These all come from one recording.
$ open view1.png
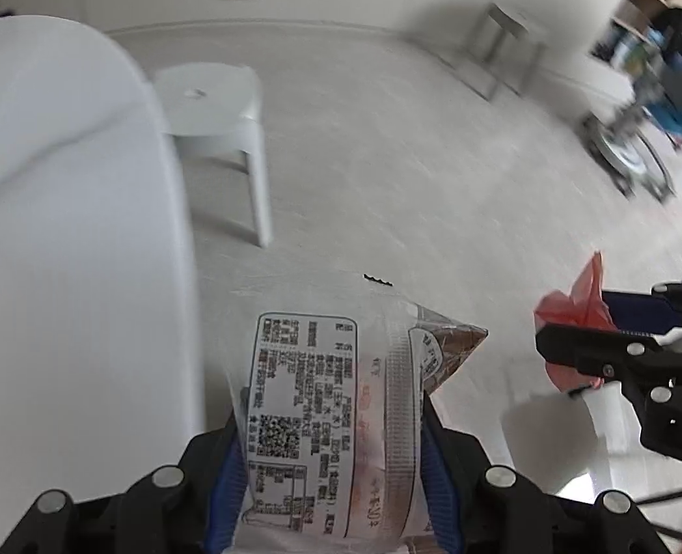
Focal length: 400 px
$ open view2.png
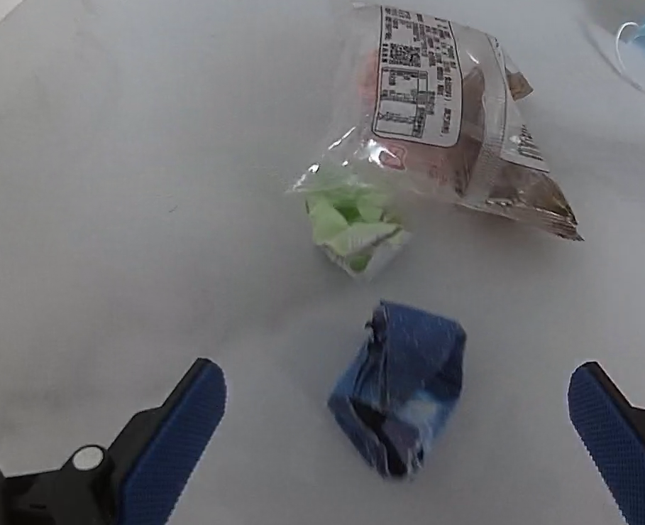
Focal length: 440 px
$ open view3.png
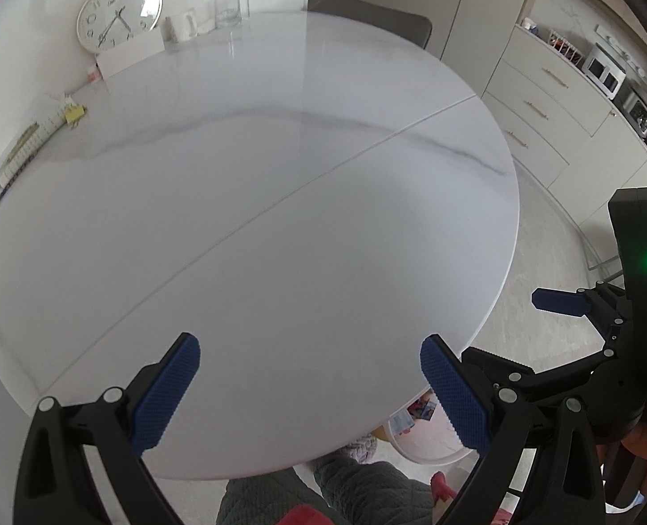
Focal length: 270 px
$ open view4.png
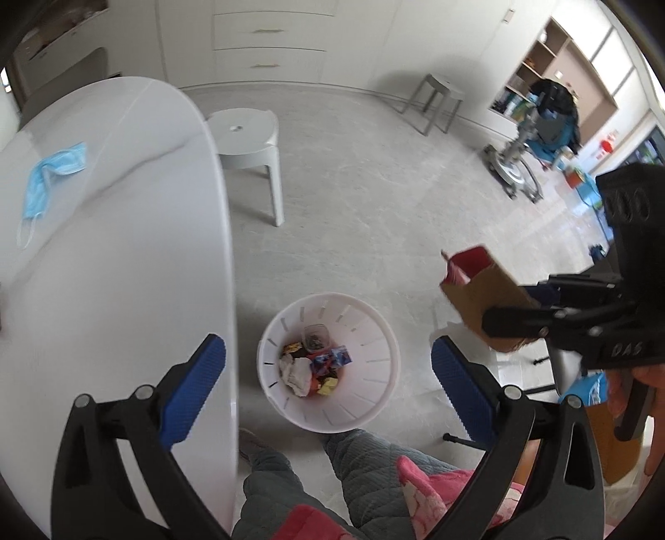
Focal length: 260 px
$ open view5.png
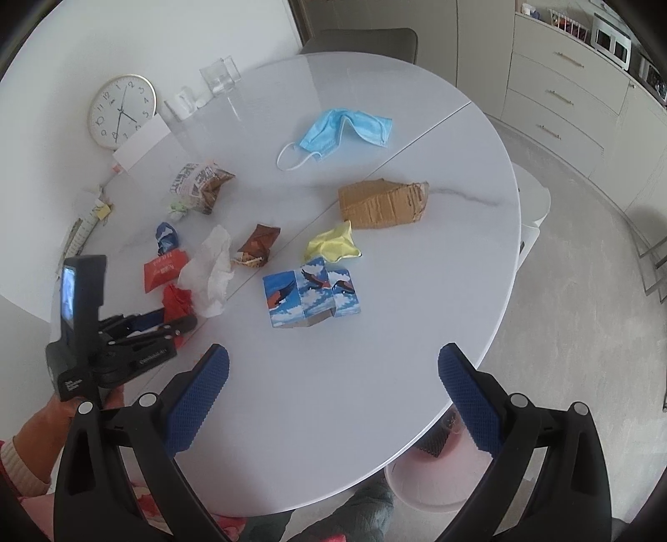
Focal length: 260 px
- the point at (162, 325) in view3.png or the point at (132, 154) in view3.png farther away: point at (132, 154) in view3.png
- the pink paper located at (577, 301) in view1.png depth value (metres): 0.16
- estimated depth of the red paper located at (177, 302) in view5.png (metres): 0.24
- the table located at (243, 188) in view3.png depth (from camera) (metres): 0.30
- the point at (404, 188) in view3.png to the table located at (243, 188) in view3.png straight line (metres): 0.19
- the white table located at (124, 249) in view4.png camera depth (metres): 0.20
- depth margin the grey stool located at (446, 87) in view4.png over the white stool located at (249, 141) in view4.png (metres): 0.52
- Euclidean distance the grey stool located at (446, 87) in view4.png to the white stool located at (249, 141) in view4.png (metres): 1.39
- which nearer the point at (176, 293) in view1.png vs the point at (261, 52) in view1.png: point at (176, 293) in view1.png
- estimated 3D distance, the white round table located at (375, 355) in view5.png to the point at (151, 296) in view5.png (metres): 0.32
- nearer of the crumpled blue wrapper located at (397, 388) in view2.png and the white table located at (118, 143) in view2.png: crumpled blue wrapper
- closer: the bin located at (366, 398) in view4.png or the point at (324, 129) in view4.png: bin located at (366, 398) in view4.png
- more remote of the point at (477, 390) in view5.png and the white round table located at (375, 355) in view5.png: white round table located at (375, 355) in view5.png
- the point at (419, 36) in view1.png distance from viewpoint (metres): 1.79
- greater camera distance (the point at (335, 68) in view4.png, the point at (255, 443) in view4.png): point at (335, 68) in view4.png
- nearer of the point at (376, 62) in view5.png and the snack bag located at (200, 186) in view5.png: snack bag located at (200, 186) in view5.png
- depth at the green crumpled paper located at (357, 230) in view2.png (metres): 0.14
